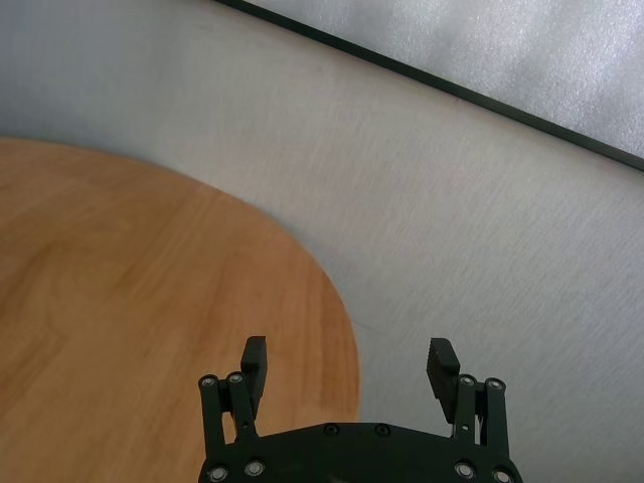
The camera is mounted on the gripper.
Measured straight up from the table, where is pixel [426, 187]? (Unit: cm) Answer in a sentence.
Its height is 12.1 cm.
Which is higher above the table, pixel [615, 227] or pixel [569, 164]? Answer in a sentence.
It's pixel [569, 164].
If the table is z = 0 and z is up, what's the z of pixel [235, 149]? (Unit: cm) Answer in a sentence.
It's 6.7 cm up.
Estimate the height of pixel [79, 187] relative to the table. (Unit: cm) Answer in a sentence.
Its height is 0.0 cm.
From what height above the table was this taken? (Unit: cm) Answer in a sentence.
It's 25.2 cm up.
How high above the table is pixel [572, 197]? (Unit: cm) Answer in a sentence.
It's 17.8 cm up.
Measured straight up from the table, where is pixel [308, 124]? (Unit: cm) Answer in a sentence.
It's 13.8 cm up.
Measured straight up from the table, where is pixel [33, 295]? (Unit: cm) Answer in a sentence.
Its height is 0.0 cm.
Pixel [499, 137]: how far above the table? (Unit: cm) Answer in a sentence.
Its height is 21.0 cm.
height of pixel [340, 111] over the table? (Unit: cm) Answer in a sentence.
It's 16.9 cm up.
